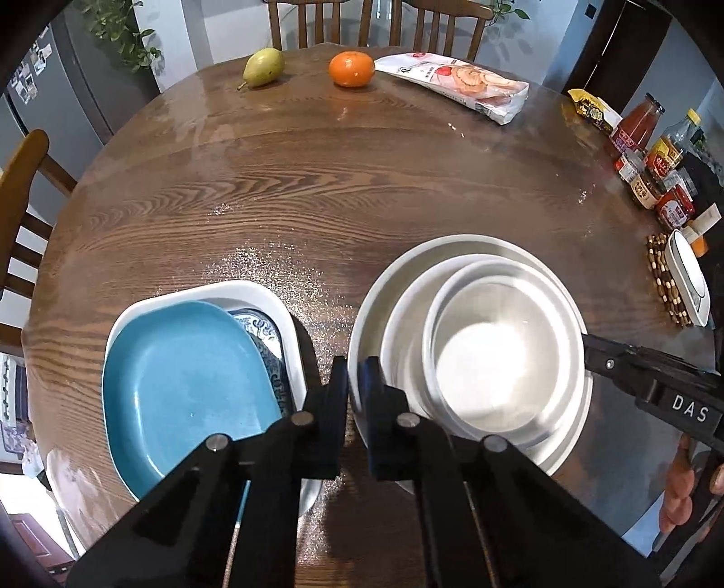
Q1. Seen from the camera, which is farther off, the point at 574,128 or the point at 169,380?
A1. the point at 574,128

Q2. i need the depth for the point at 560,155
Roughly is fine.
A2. 29 cm

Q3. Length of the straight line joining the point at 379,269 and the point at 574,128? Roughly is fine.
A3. 53 cm

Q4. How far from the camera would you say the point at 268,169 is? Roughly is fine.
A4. 23 cm

